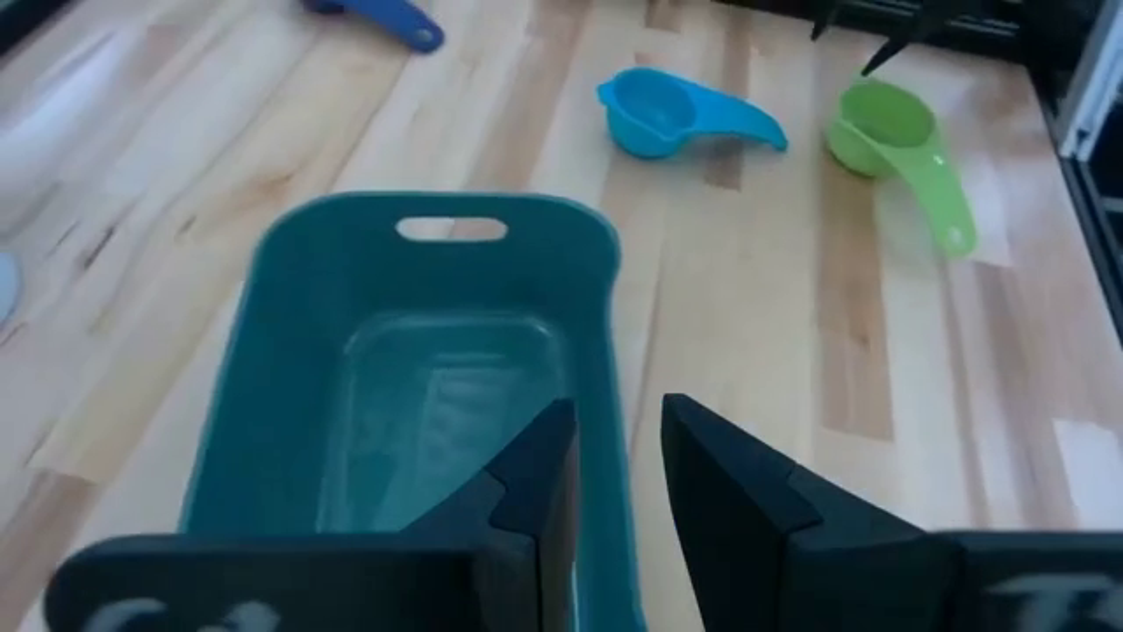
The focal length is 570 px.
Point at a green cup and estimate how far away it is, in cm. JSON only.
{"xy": [883, 132], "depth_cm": 38.1}
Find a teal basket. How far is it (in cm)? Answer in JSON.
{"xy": [411, 341], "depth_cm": 29.3}
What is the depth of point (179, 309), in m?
0.295
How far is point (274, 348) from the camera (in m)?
0.223
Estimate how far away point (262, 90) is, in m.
0.393
